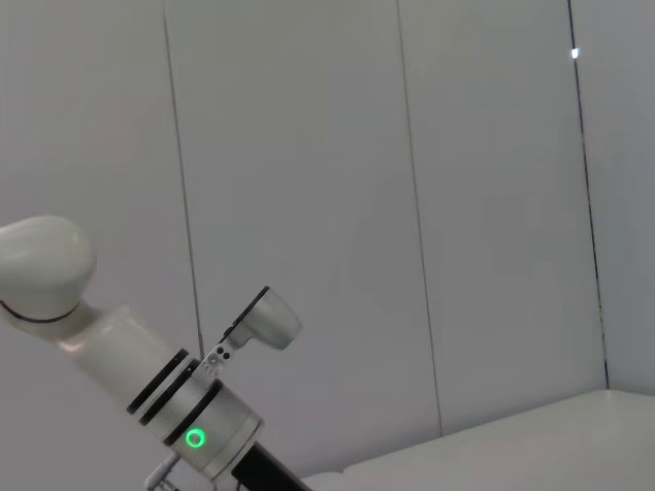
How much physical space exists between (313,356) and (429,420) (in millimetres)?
231

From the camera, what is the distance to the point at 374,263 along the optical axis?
95.1cm

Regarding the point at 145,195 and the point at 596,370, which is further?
the point at 596,370

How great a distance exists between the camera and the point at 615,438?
900 millimetres

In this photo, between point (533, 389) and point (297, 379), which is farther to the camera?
point (533, 389)

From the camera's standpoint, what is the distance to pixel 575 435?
36.72 inches

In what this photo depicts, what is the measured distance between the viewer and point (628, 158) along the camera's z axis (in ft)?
3.533

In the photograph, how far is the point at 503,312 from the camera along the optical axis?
105.6 centimetres

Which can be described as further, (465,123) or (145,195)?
(465,123)

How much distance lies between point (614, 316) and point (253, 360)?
0.669 meters

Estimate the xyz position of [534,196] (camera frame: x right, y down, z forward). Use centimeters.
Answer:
(36.2, -8.6, 109.1)

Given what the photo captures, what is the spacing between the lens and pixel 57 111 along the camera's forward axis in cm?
76.7

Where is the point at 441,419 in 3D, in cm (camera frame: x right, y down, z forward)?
(18.2, 27.7, 99.7)

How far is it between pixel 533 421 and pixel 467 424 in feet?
0.350

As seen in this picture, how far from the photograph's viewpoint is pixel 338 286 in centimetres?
92.3

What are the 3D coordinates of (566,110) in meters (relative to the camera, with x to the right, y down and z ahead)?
(0.430, -0.242, 1.127)

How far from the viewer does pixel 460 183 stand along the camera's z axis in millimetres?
1026

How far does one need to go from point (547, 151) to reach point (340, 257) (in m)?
0.449

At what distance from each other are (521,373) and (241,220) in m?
0.555

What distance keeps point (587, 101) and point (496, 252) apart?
34.0cm

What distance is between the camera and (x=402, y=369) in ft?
3.173
